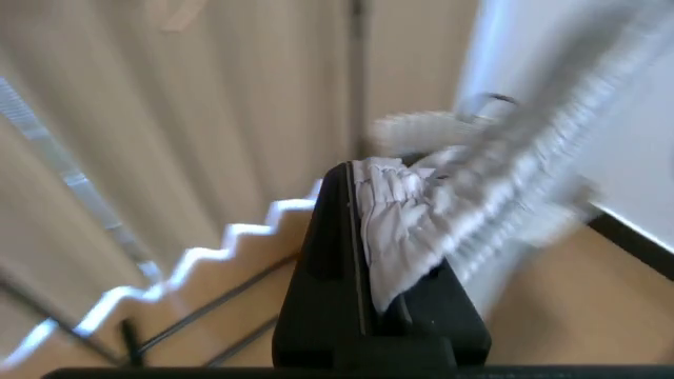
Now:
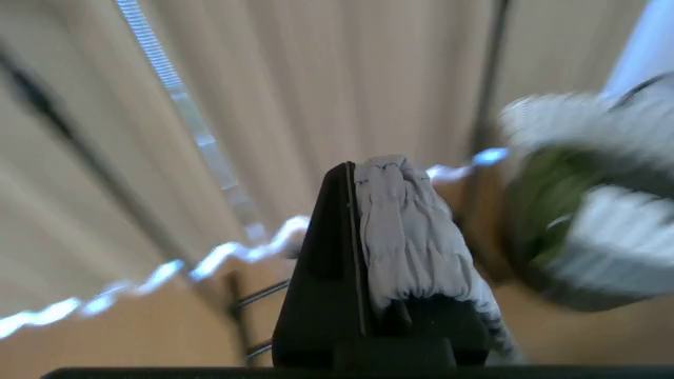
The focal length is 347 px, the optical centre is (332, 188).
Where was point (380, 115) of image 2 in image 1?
[267, 137]
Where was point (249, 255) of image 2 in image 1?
[146, 295]
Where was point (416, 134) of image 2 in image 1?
[304, 152]
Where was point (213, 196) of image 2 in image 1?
[94, 238]
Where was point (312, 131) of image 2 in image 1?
[199, 158]
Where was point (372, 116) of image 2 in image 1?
[259, 139]
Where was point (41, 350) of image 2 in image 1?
out of view
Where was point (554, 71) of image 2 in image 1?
[415, 88]
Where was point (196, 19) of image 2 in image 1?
[48, 53]
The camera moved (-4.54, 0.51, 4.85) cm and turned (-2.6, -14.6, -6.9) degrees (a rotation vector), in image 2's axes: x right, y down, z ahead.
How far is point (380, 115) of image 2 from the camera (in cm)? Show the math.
In image 1: (267, 137)
Lens distortion: small
Corrected for the turn = (267, 137) rotated by (2.6, 14.6, 6.9) degrees = (363, 119)
Parallax in x = 363 - 380 = -17 px
Pixels from centre = 363 - 332 = 31 px
Depth = (focal length * move right - pixels from centre * move ahead) / parallax = (347 * (-4.54) - 31 * 4.85) / (-17) = (-1575.38 - 150.35) / (-17) = -1725.73 / (-17) = 101.5 cm
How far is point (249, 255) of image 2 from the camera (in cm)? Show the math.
In image 1: (146, 295)
Lens distortion: small
Corrected for the turn = (146, 295) rotated by (2.6, 14.6, 6.9) degrees = (240, 253)
Parallax in x = 240 - 249 = -9 px, too small to triangulate
Estimated depth: about 119.8 cm
